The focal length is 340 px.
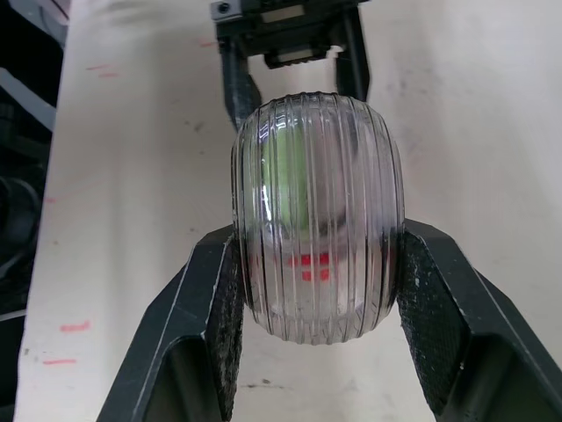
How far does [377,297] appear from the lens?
85 millimetres

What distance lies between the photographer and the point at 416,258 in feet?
0.26

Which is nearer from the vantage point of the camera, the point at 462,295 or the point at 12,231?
the point at 462,295

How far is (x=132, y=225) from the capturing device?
235mm

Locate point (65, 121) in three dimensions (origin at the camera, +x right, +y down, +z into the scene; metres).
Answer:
(-0.179, -0.072, 0.277)

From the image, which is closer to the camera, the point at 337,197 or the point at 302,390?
the point at 337,197

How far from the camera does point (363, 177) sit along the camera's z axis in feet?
0.27

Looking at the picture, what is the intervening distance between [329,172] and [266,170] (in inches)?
0.59

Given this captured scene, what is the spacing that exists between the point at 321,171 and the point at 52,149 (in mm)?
276

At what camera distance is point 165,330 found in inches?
2.40

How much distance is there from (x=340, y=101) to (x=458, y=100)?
0.17 meters

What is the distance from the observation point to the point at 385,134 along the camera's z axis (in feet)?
0.29

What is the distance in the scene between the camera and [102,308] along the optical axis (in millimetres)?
220

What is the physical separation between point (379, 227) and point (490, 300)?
0.03m

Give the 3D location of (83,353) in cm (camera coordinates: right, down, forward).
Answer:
(-12.7, 9.1, 21.3)

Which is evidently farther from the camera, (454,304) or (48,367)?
(48,367)

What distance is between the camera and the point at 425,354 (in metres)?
0.07
